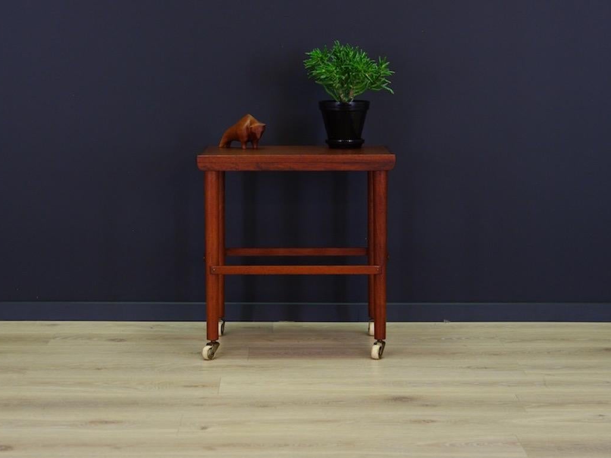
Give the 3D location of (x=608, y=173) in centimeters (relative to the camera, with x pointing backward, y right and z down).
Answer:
(-279, 87, -16)

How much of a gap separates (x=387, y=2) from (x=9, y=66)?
108 cm

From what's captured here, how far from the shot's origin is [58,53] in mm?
2735

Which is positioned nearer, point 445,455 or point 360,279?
point 445,455

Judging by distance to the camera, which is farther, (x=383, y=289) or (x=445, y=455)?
(x=383, y=289)

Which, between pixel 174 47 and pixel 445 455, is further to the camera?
pixel 174 47

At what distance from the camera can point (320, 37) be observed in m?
2.74

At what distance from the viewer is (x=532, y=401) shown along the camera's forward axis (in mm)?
2163

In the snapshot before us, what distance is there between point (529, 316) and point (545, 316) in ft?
0.15

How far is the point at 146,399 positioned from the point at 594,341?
4.05 feet

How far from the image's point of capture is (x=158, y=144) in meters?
2.77

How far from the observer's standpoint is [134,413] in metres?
2.08

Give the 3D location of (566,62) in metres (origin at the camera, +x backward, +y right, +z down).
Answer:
(-2.75, 0.74, -0.47)

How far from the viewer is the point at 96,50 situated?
2.73 metres

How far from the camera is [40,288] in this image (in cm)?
282

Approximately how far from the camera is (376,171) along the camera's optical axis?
2.44 m

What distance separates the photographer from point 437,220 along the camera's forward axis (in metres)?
2.81

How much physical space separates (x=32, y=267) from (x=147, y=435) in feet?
3.33

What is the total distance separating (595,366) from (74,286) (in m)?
1.46

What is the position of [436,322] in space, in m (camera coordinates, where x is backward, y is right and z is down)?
(-2.83, 0.38, 0.27)

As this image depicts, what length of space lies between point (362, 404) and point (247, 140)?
0.79 m
